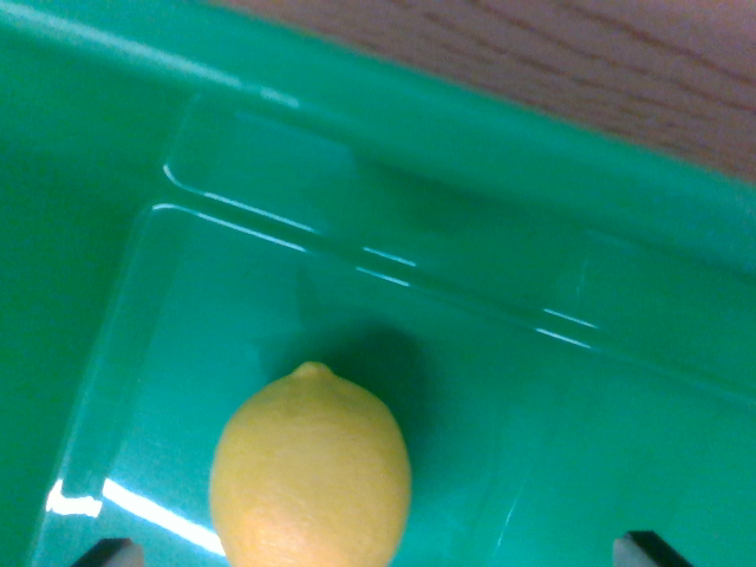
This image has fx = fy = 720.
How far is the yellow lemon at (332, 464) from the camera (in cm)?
18.8
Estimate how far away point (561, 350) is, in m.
0.22
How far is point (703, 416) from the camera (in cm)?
22.1
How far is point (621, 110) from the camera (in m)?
0.22
